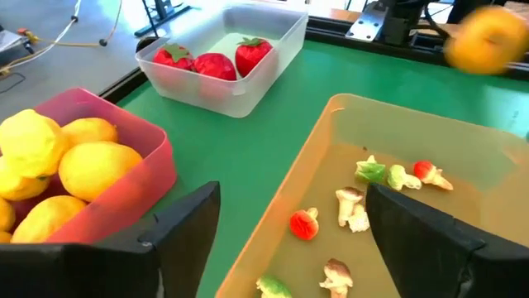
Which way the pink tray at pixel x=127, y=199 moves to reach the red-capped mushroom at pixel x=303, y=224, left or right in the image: right.
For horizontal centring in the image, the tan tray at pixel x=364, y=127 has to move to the left.
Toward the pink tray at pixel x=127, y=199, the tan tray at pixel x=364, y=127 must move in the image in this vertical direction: down.
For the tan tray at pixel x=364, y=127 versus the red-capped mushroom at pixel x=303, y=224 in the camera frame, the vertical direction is up.
